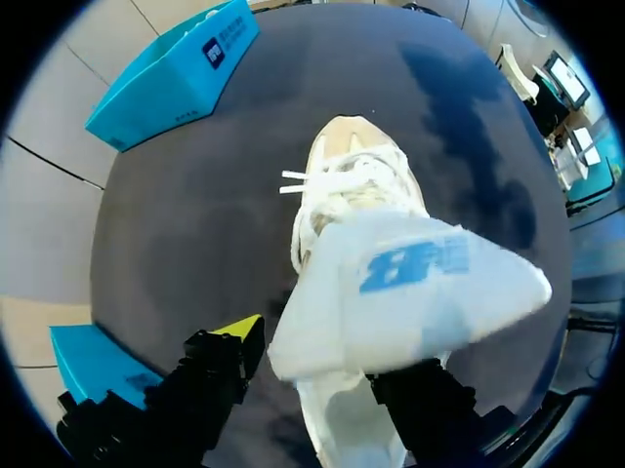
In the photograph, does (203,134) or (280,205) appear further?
(203,134)

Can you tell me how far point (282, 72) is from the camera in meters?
0.258

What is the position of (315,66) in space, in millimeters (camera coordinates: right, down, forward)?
(8, -282, 251)

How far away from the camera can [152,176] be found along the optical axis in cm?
25.7

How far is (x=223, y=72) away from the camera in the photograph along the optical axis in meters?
0.252

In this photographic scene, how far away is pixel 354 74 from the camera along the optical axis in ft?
0.776

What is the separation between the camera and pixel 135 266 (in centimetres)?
22.9

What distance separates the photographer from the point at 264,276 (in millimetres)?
198

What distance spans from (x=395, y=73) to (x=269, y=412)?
49.8 cm

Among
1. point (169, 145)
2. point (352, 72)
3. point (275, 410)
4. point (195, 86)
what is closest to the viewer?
point (275, 410)

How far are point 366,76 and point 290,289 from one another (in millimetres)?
315

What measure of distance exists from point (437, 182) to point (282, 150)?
0.590 ft

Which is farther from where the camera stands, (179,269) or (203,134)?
(203,134)

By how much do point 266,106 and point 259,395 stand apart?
365 millimetres

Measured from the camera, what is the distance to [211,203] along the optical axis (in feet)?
0.735

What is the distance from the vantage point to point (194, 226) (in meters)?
0.222

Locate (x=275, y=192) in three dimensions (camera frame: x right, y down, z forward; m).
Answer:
(-0.037, -0.049, 0.213)

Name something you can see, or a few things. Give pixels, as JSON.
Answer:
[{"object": "shoe", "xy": [347, 194]}]
